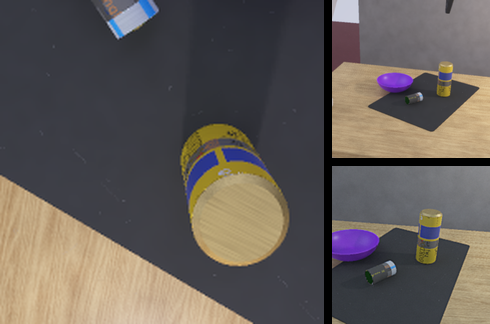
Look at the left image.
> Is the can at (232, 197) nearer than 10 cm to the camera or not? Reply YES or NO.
NO
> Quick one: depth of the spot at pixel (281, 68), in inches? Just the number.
18.2
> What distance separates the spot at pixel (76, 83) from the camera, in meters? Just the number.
0.464
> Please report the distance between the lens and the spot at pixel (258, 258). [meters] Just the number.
0.357
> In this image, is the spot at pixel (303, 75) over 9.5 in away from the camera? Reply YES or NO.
YES
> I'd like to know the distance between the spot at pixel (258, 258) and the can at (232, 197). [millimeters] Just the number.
39
